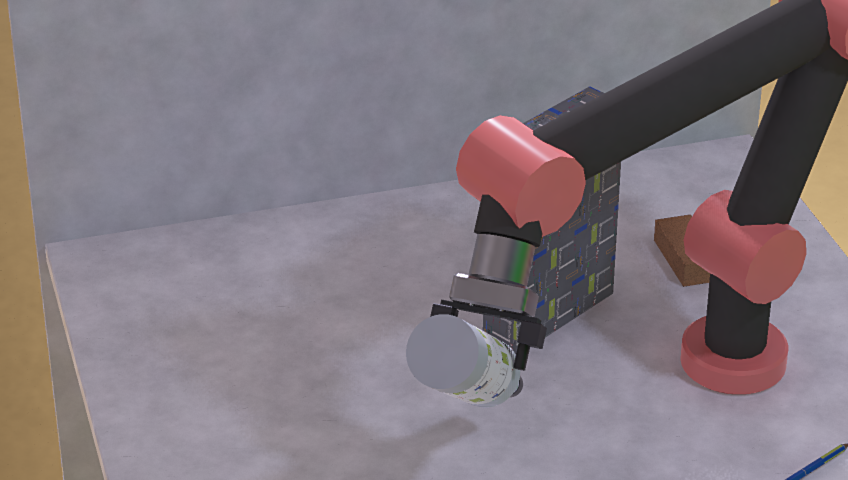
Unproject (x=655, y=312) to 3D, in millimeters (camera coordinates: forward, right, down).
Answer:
(2744, 288, 90)

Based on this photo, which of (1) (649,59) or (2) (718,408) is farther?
(1) (649,59)

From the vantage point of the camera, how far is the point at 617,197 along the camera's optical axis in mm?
2693

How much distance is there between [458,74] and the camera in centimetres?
290.6

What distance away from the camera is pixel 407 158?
116.38 inches

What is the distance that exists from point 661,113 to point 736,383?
15.21 inches

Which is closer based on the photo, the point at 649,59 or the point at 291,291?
the point at 291,291

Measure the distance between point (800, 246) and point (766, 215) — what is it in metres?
0.062

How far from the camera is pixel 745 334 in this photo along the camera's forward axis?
101.81 inches

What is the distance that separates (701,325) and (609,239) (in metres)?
0.159

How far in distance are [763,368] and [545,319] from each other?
0.894 feet

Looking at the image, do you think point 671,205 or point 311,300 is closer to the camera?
point 311,300

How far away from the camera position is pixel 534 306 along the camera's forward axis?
237.4 cm

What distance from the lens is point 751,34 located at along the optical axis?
7.909ft

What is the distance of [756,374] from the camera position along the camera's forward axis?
2.588 m

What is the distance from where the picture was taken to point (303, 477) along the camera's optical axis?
2480 millimetres

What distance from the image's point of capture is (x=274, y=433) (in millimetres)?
2545

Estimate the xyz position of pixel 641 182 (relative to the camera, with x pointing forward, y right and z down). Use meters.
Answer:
(2.993, 0.295, -0.078)

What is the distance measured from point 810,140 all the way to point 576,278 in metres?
0.366

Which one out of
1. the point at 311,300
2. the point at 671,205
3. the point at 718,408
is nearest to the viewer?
the point at 718,408

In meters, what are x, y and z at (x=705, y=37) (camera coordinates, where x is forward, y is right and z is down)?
(2.987, 0.381, -0.274)

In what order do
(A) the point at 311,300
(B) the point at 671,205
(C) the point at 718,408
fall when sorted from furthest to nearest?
(B) the point at 671,205
(A) the point at 311,300
(C) the point at 718,408

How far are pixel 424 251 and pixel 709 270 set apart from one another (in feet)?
1.450
